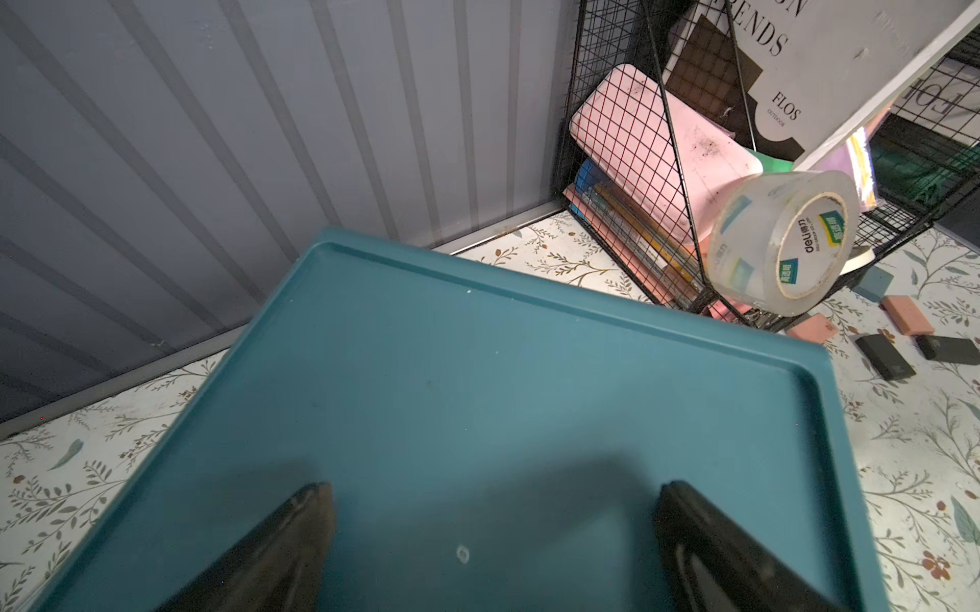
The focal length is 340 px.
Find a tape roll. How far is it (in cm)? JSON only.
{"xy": [784, 230], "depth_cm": 25.6}
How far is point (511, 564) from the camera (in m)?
0.089
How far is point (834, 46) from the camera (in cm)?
25.1
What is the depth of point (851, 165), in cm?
29.4
